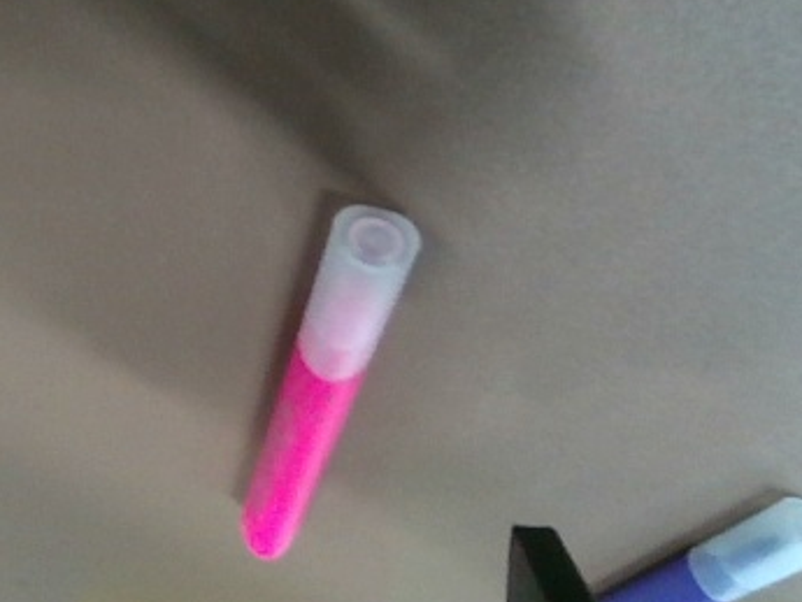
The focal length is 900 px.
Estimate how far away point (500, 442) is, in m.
0.212
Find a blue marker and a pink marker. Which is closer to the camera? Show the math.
Blue marker: pixel (786, 540), depth: about 21.6 cm
Pink marker: pixel (373, 245), depth: about 15.6 cm
Comparison: 15.6 < 21.6
Closer to the camera: pink marker
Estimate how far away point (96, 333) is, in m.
0.196
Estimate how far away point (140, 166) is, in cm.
15.6
